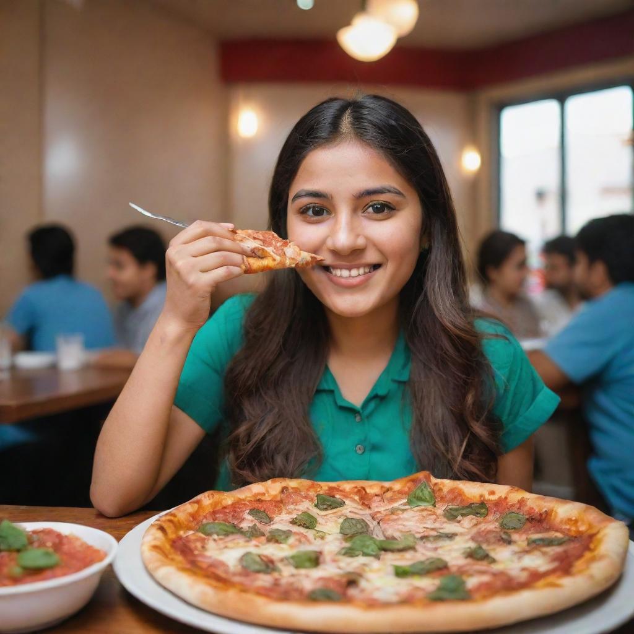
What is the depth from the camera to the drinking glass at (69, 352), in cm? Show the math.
Edges: (71, 334), (71, 370)
Actual size across the line of sight ~ 21.6 cm
Apparent size = 370 - 334 = 36 px
Focal length ~ 720 px
Distance = focal length * actual size / apparent size = 720 * 21.6 / 36 = 432.0 cm
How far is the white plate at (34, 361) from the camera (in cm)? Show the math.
Edges: (13, 360), (56, 360)
Actual size across the line of sight ~ 26.4 cm
Apparent size = 56 - 13 = 43 px
Distance = focal length * actual size / apparent size = 720 * 26.4 / 43 = 442.0 cm
